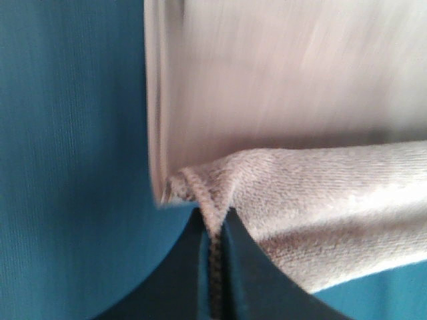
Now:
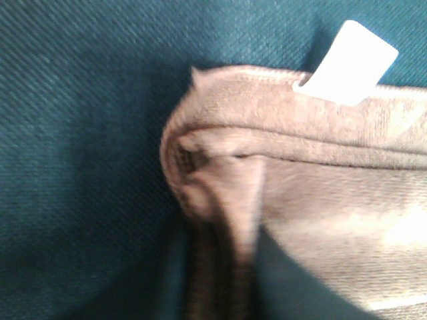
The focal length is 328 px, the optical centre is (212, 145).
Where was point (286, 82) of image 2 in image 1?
out of view
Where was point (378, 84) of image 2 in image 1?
out of view
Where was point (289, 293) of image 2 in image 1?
on the gripper
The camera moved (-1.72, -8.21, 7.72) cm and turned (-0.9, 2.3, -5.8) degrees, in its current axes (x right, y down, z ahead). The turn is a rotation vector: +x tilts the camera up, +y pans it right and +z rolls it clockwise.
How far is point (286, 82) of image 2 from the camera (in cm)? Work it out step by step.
Same point in image 1: out of view, so can't triangulate
Depth by eye ≈ 12.8 cm
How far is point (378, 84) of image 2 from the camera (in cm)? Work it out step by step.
Same point in image 1: out of view, so can't triangulate
Depth by eye ≈ 14.2 cm
